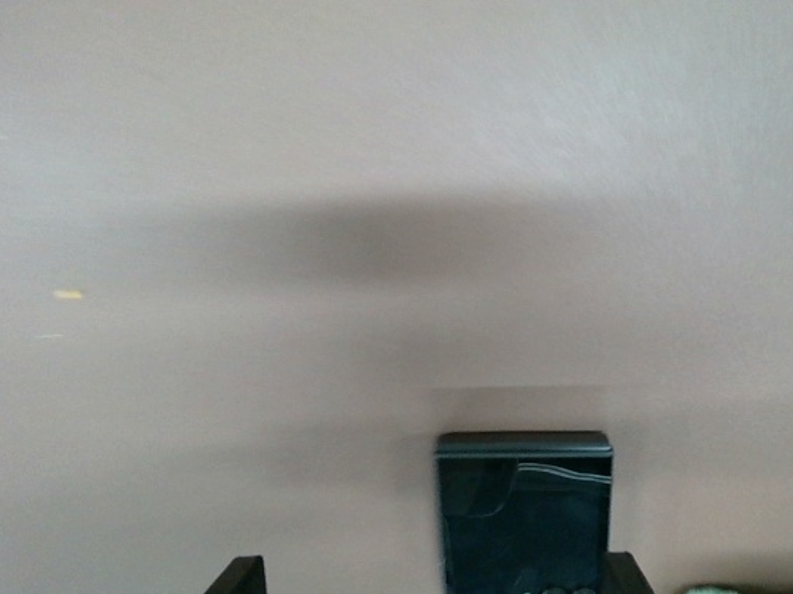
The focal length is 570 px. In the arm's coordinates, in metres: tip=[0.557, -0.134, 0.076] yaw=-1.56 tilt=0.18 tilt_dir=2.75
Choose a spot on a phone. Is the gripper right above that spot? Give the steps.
Phone: at (525, 519)
Spot straight below the gripper: (455, 460)
Error right in the image ≈ 0.029 m
Error up in the image ≈ -0.025 m
Image right, in the arm's axes = (cos(yaw), sin(yaw)) = (cos(-1.56), sin(-1.56)) = (0.011, -1.000)
Image up, in the arm's axes = (-sin(yaw), cos(yaw)) = (1.000, 0.011)
Move = error right × image right + error up × image up = 0.029 × (0.011, -1.000) + (-0.025) × (1.000, 0.011) = (-0.025, -0.029) m
Target = tip + move = (0.557, -0.134) + (-0.025, -0.029) = (0.532, -0.163) m
Length of the move = √((-0.025)² + (-0.029)²) = 0.038 m
Lined up (within 0.02 m)? 0.038 ≥ 0.02, so no
